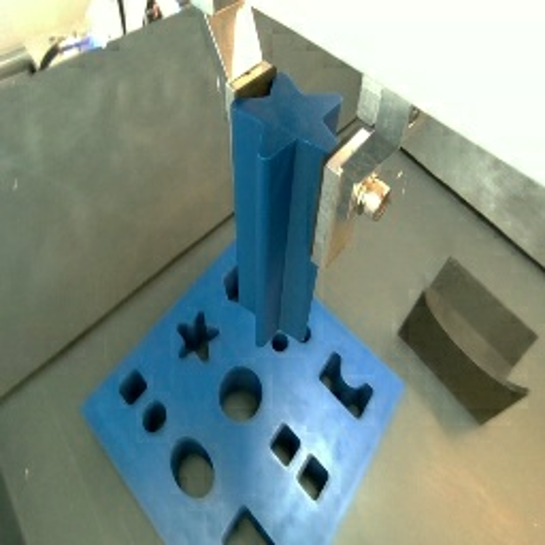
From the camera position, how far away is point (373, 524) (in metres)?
0.33

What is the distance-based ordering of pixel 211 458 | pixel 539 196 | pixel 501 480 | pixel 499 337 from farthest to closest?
pixel 539 196 > pixel 499 337 > pixel 501 480 > pixel 211 458

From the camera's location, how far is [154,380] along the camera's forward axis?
0.33 meters

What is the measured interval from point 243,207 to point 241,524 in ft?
0.83

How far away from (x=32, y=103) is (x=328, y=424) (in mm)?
391

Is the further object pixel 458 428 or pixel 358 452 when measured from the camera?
pixel 458 428

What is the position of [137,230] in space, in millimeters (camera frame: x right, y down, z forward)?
(-161, -41, 417)

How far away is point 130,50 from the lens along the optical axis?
396 millimetres

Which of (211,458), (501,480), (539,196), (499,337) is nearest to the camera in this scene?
(211,458)

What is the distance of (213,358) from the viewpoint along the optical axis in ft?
1.11

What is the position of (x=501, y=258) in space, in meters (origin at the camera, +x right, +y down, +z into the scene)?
(0.351, -0.018, 0.492)

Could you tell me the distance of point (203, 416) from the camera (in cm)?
31.3

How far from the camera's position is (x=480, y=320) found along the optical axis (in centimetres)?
42.6

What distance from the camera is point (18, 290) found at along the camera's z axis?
35.3 cm

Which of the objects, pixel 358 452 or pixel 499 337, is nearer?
pixel 358 452

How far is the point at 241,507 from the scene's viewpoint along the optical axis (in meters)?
0.28

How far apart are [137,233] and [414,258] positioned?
383mm

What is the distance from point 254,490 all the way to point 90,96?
0.36 meters

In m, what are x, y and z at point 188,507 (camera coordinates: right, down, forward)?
(-0.065, 0.147, 0.278)

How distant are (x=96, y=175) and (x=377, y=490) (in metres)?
0.41

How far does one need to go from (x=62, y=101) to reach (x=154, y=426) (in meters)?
0.28

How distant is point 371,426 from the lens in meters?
0.32

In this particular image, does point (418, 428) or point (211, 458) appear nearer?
point (211, 458)
